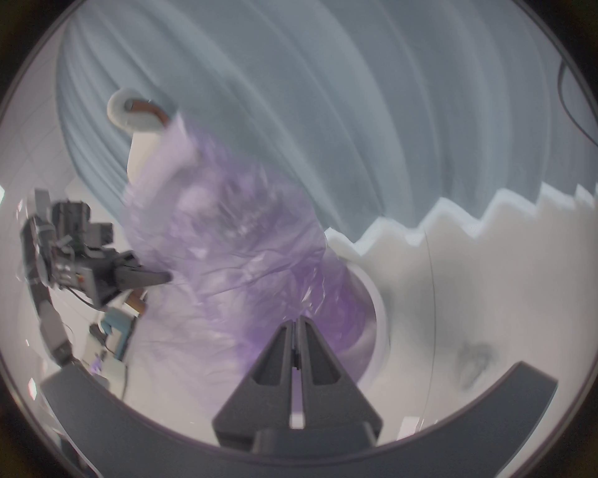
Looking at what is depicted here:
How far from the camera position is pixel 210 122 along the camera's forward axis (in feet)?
1.049

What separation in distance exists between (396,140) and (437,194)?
8.04 inches

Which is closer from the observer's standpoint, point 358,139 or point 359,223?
point 358,139

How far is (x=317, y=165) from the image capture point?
32.5 cm

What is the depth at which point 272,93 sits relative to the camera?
23.4 centimetres

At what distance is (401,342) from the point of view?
264mm

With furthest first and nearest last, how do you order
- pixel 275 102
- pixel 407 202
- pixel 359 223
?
pixel 359 223 → pixel 407 202 → pixel 275 102

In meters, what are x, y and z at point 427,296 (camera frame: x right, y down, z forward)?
(0.287, 0.125, 0.285)

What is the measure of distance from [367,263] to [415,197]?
0.725 ft

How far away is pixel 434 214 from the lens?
1.231 feet

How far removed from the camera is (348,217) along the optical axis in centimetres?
41.1

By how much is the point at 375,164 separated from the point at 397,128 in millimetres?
113

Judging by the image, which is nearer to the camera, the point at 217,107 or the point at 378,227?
the point at 217,107

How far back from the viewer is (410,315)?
0.937 feet

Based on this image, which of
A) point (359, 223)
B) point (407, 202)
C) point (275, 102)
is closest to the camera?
point (275, 102)

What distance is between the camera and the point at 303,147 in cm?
29.9

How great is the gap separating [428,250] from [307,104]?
0.436 meters

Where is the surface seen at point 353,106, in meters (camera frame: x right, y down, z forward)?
(0.102, -0.241, 0.233)

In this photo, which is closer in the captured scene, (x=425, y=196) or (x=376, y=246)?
(x=425, y=196)

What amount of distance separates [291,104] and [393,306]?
479mm

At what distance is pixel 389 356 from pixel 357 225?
1.082ft

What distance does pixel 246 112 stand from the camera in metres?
0.326

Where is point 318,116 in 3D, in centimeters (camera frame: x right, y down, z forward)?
(4.3, -24.8, 27.6)
